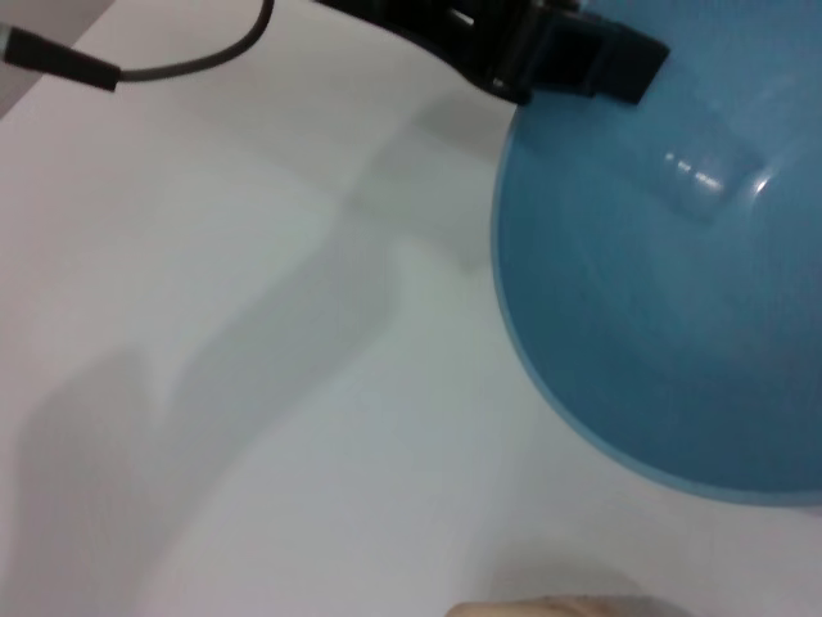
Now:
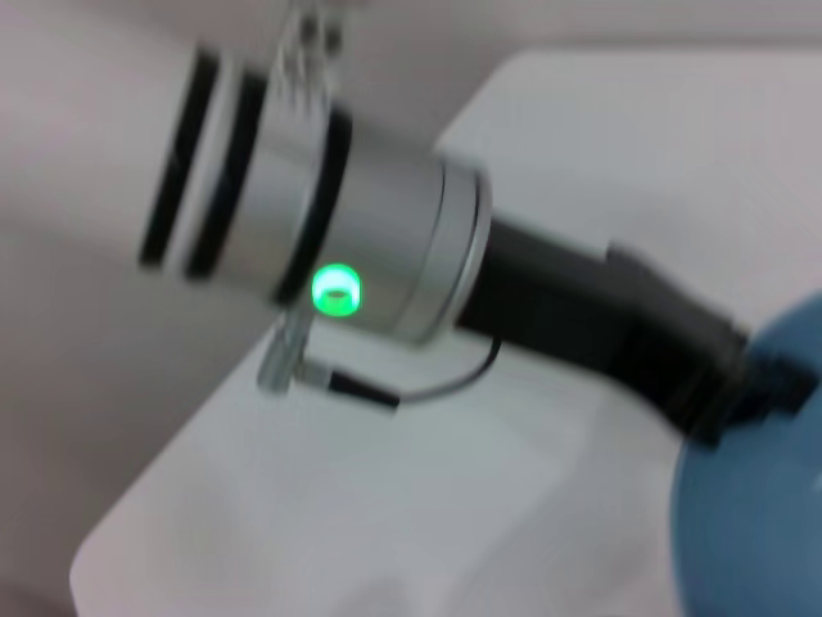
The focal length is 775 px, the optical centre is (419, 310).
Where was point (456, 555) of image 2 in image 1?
[224, 311]
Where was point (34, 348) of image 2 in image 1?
out of view
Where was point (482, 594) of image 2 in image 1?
[247, 348]
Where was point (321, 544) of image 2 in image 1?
[79, 305]
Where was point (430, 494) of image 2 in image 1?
[203, 249]
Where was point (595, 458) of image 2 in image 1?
[381, 205]
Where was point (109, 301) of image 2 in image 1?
out of view
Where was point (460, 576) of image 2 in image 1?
[226, 331]
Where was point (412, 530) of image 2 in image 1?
[180, 287]
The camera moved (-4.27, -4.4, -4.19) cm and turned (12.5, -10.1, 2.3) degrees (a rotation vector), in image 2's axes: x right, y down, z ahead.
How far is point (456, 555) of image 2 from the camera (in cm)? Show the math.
In image 1: (224, 311)
Lens distortion: small
Corrected for the turn = (224, 311) rotated by (-12.5, 10.1, -2.3) degrees = (366, 486)
Shift in x = 366 - 456 = -90 px
Pixels from centre = 366 - 419 = -53 px
Depth = (focal length × move right - pixels from centre × move ahead) / shift = (775 × (-4.27) - (-53) × (-4.19)) / (-90) = (-3309.25 - 222.07) / (-90) = -3531.32 / (-90) = 39.2 cm
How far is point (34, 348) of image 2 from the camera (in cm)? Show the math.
In image 1: out of view, so can't triangulate
Estimated depth ≈ 88.0 cm
